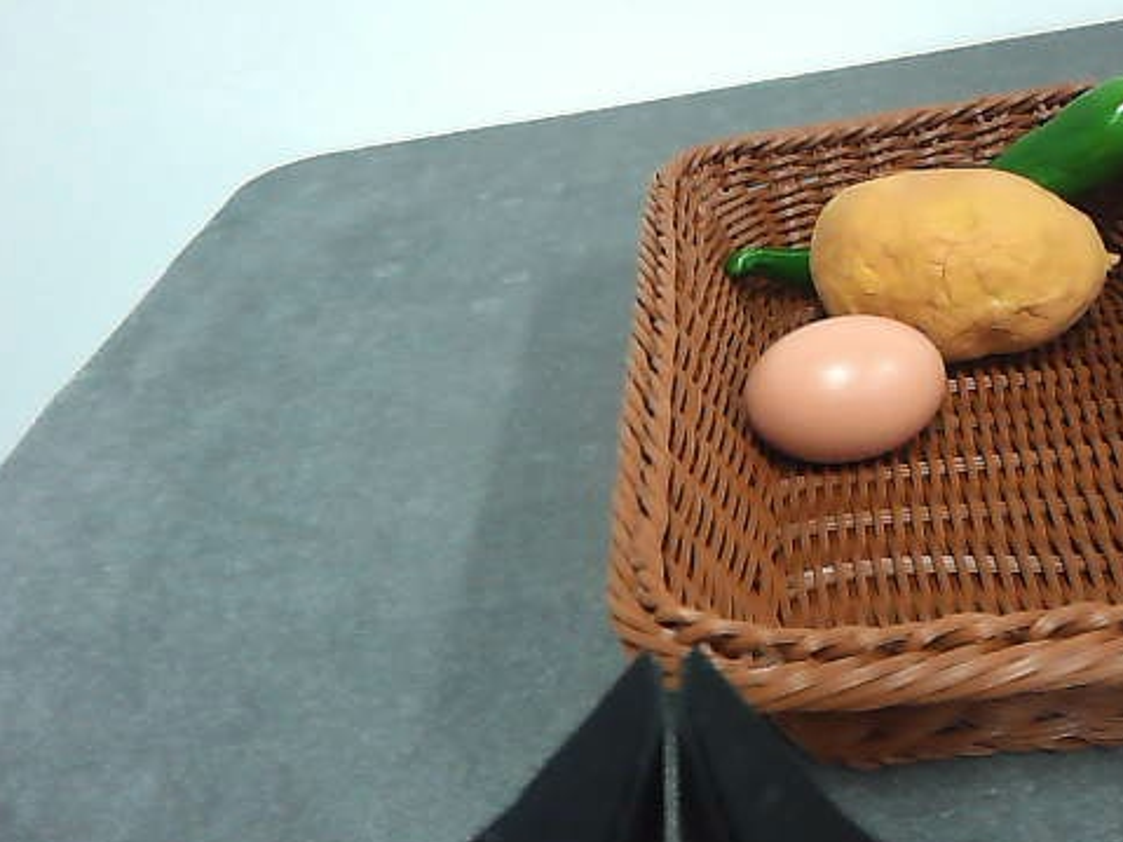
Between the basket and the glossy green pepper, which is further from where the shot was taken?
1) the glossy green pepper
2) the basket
1
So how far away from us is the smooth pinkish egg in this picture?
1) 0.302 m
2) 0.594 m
1
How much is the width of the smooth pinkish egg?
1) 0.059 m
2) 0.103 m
1
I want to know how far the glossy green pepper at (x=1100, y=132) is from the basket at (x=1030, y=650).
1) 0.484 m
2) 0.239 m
2
